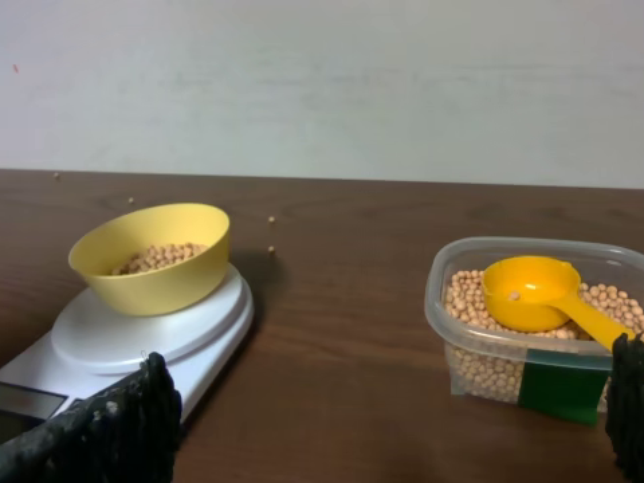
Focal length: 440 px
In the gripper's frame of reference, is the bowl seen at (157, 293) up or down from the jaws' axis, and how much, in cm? 8.9 down
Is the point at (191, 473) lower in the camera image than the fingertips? yep
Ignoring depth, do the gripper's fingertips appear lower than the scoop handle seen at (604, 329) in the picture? yep
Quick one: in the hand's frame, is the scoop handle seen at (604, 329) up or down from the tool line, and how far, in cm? 7.4 down
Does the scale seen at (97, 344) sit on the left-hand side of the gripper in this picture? yep
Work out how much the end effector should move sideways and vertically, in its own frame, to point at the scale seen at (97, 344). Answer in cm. 20.1 left, 12.2 down
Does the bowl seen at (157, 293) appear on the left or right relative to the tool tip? left
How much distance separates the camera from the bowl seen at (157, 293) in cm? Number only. 30.3
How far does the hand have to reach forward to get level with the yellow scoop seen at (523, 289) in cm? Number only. 20.0
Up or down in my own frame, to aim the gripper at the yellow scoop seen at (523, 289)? down
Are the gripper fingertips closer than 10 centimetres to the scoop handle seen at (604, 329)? nope
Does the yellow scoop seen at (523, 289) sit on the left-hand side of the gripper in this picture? nope
